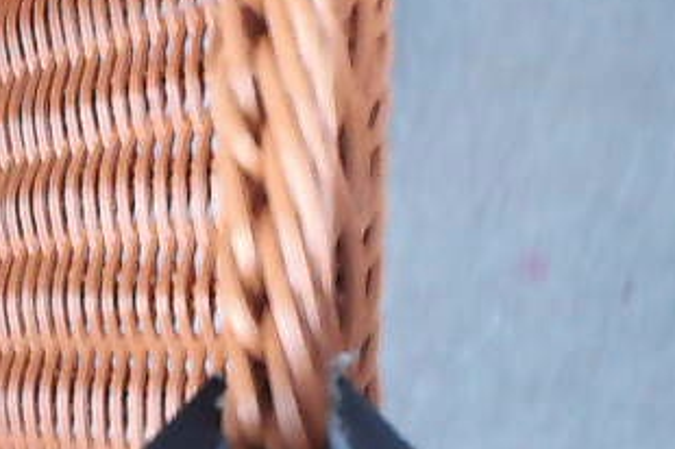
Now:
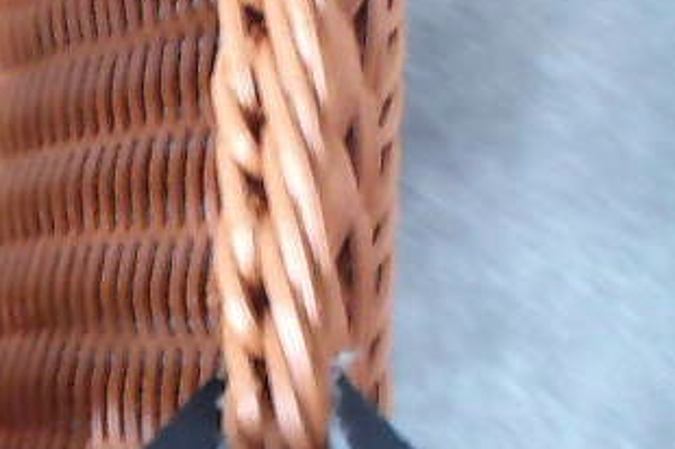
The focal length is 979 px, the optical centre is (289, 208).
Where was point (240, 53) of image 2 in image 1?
moved
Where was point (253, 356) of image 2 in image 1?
moved
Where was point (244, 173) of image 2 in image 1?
moved
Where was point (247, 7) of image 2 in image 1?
moved
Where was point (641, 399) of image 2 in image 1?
out of view
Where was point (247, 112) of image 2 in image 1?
moved
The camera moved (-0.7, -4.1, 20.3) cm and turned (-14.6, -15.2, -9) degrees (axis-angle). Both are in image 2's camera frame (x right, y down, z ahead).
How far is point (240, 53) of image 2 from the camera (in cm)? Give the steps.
Same point in image 1: it moved, so can't triangulate
Depth ≈ 11.6 cm
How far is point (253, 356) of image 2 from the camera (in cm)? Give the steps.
Same point in image 1: it moved, so can't triangulate
Depth ≈ 11.4 cm
